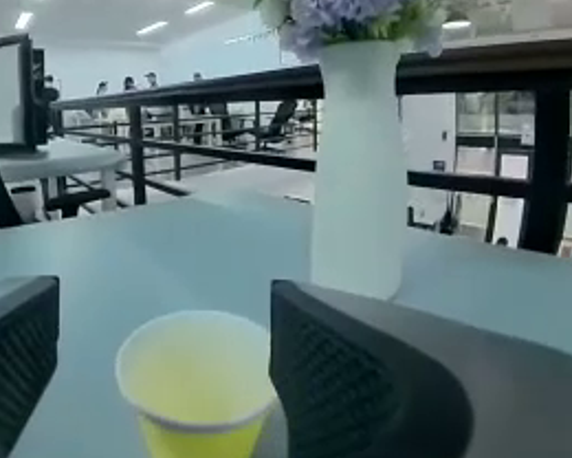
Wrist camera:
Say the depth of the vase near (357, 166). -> 0.32 m
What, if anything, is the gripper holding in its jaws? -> The gripper isn't clearly holding anything, but a yellow cup is between its open jaws.
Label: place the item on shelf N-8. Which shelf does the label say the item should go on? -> The label says the item should go on shelf N-8.
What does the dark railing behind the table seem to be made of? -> Painted metal
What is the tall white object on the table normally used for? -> Holding flowers
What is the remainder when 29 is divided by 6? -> Five
